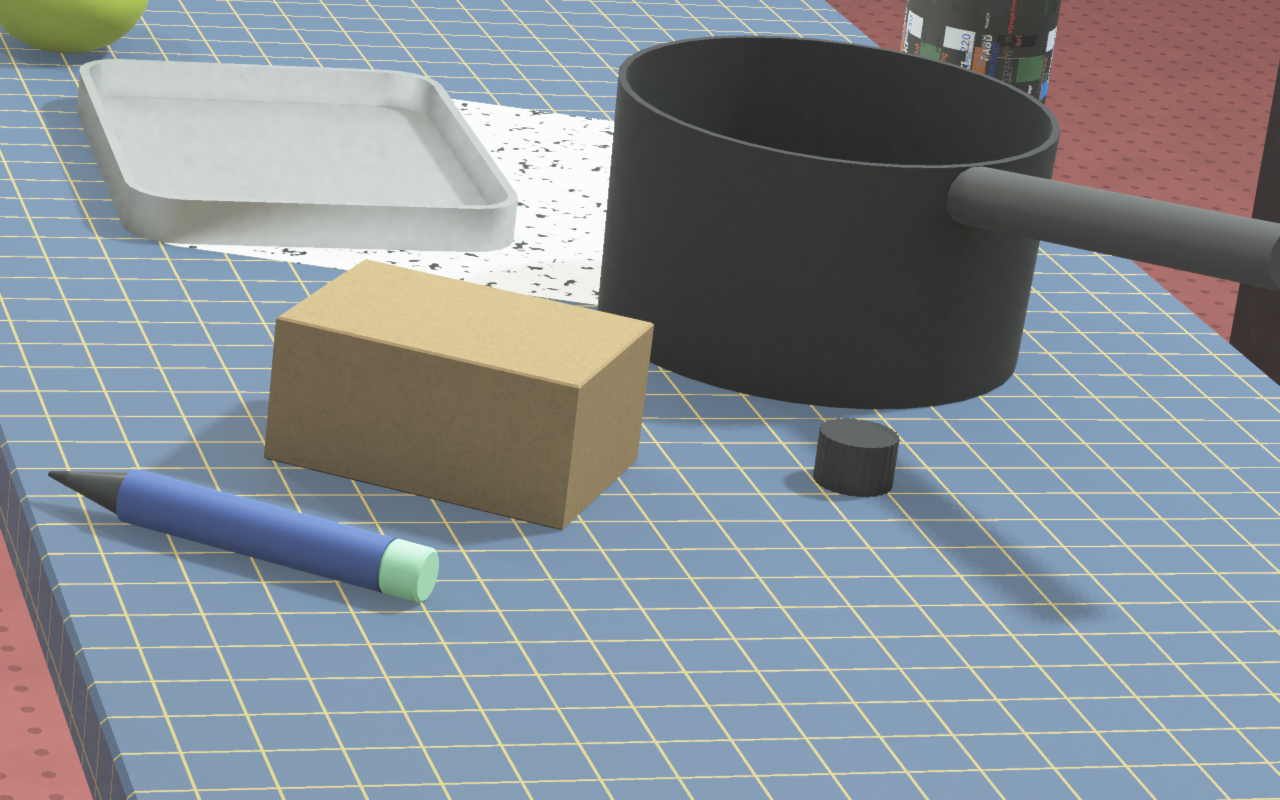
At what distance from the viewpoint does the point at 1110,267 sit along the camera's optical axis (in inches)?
64.72

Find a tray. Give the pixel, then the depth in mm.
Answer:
[291, 157], 1645 mm

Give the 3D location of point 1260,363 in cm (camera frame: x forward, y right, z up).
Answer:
(216.3, 34.4, 2.0)

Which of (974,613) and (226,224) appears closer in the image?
(974,613)

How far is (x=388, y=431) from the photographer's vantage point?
4.303 feet

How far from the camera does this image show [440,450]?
1.307 m

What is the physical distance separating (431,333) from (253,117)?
1.322 ft

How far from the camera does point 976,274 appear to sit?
1.444 meters

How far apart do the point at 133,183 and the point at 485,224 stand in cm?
14.1

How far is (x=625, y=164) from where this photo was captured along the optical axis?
1466mm

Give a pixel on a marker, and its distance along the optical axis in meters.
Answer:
(261,531), 1.239 meters

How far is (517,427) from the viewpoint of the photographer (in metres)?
1.295

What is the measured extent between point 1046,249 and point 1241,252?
363 mm

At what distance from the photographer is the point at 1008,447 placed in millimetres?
1426

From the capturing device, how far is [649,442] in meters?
1.388

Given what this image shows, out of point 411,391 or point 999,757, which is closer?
point 999,757

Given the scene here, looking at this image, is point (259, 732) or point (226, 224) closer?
point (259, 732)

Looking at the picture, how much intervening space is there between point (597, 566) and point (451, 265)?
29.6 cm

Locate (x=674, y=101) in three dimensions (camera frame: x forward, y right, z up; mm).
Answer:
(1544, 14, 118)
